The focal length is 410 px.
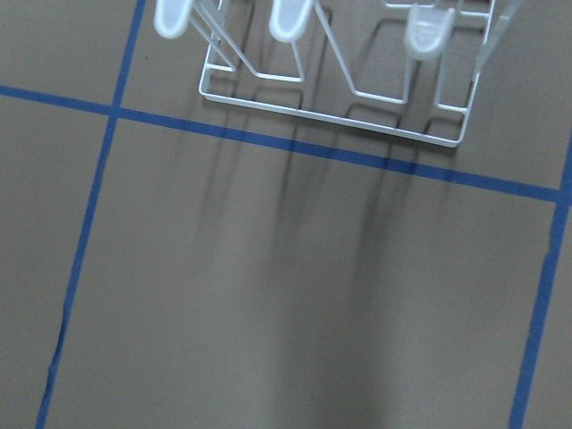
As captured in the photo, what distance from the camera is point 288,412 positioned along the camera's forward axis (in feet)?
1.145

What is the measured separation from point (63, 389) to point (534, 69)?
1.648ft

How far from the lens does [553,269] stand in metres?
0.314

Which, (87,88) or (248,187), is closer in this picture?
(248,187)

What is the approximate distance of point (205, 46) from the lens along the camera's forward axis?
38.4cm

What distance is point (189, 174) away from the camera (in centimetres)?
38.0

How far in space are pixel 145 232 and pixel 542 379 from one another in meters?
0.351

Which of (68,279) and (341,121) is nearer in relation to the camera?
(341,121)

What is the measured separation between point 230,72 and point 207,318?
22.3 cm

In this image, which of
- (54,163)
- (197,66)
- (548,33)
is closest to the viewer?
(548,33)

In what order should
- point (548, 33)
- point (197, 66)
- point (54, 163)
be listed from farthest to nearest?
point (54, 163) → point (197, 66) → point (548, 33)

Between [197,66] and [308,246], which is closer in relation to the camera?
[308,246]

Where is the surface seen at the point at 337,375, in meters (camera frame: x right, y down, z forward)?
(0.042, 0.135, 0.343)

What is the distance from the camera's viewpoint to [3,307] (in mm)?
413

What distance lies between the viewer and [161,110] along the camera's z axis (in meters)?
0.390

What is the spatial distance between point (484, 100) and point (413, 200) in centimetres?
9.8

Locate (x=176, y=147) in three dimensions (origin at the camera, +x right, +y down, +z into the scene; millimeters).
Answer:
(-103, -61, 385)

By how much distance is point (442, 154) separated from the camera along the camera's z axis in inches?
13.22

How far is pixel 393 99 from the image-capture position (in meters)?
0.336

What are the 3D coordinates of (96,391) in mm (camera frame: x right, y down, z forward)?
(-178, 168, 387)

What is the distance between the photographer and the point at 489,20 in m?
0.328

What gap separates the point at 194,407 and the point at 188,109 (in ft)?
0.884

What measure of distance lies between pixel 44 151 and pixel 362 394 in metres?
0.379
